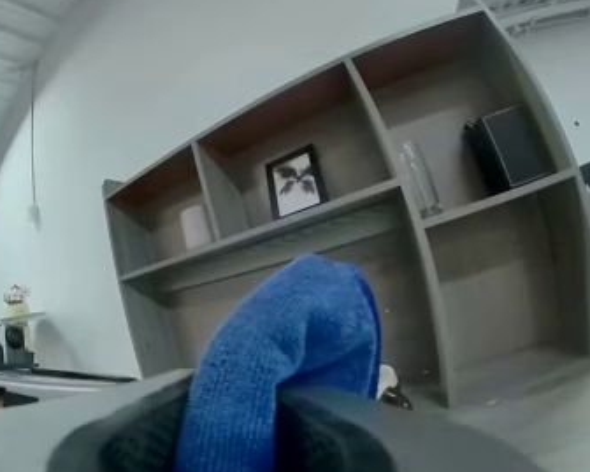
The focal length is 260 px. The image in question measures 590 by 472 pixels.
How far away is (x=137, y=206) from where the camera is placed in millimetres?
656

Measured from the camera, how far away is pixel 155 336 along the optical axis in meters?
0.59

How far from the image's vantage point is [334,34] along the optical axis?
55.3 cm

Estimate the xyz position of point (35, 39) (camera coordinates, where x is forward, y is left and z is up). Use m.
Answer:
(1.050, 1.732, 1.472)

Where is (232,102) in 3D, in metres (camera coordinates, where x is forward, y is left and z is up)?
(0.639, 0.151, 0.352)

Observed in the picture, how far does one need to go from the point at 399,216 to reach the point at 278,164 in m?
0.26

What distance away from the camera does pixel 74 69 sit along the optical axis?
3.121ft

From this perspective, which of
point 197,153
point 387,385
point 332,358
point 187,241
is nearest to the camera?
point 332,358

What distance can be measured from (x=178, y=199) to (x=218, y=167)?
196mm

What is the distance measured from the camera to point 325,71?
15.78 inches

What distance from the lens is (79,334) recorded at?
34.82 inches

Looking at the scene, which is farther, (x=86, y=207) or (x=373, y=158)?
(x=86, y=207)

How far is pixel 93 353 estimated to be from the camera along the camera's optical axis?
85.0 cm

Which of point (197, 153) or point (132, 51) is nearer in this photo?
point (197, 153)

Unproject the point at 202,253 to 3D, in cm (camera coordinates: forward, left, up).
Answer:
(46.4, 16.8, -3.3)

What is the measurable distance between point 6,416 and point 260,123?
539 mm

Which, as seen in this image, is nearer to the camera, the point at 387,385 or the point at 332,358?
the point at 332,358

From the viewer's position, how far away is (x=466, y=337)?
45.3 cm

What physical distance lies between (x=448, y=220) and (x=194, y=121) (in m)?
0.66

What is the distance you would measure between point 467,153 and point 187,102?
0.71m

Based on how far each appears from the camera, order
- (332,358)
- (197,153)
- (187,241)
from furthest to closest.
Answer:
(187,241) > (197,153) > (332,358)

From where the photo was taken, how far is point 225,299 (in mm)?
605

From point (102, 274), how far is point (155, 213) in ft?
1.38
